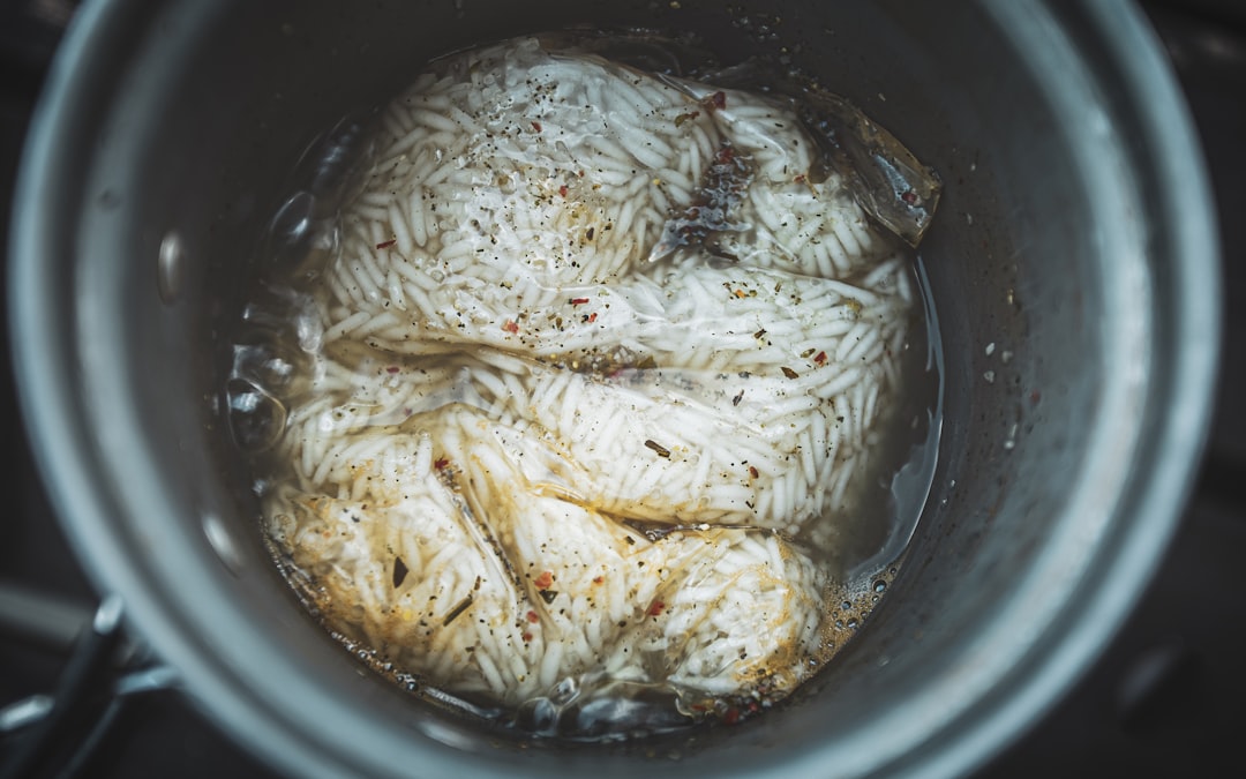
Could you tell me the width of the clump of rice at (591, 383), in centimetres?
11.5 centimetres.
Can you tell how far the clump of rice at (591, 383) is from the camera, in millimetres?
218 millimetres.
